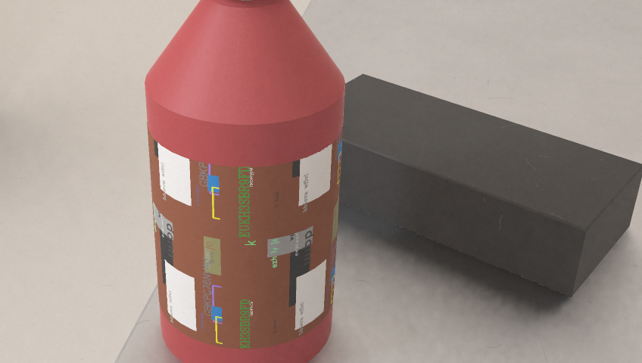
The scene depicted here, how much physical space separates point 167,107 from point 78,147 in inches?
69.08

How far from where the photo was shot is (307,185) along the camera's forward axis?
30.7 cm

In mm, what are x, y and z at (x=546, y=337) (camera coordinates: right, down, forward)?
(91, 63, 368)

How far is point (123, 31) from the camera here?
2.569 metres

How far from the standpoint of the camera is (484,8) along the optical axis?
700mm

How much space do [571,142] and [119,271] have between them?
1.270 meters

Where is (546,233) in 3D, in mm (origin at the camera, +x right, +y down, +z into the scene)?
(95, 22, 385)

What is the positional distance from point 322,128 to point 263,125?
0.075 feet

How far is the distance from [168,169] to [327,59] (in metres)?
0.065

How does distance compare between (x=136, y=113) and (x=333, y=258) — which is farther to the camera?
(x=136, y=113)

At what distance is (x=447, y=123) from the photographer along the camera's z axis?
451mm

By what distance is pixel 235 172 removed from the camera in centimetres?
29.5

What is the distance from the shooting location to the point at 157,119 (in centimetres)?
30.0

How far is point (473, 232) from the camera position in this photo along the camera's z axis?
1.337 feet

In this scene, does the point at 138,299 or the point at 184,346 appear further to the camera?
the point at 138,299

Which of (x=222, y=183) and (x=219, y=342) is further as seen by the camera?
(x=219, y=342)

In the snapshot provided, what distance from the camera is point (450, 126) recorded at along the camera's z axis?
17.63 inches

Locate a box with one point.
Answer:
(484, 183)
